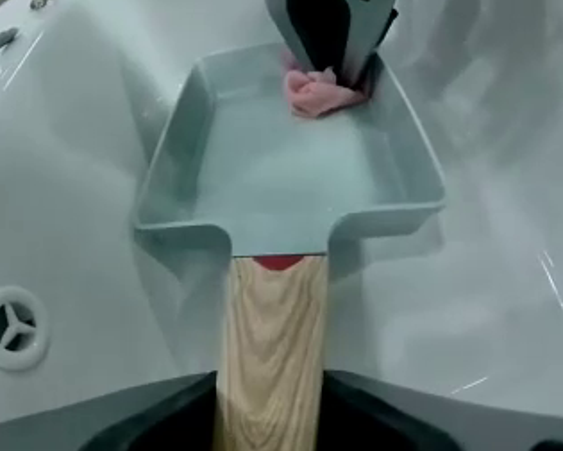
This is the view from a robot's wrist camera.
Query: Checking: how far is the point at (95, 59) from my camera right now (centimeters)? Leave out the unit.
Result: 14.0
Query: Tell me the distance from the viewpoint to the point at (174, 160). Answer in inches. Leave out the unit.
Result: 7.2
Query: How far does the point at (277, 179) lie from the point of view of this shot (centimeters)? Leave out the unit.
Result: 17.9
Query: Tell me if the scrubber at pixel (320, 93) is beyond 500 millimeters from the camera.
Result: No.
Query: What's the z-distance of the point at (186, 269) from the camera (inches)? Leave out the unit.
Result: 6.6
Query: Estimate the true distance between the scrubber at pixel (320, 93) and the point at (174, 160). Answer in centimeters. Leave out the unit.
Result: 12.3
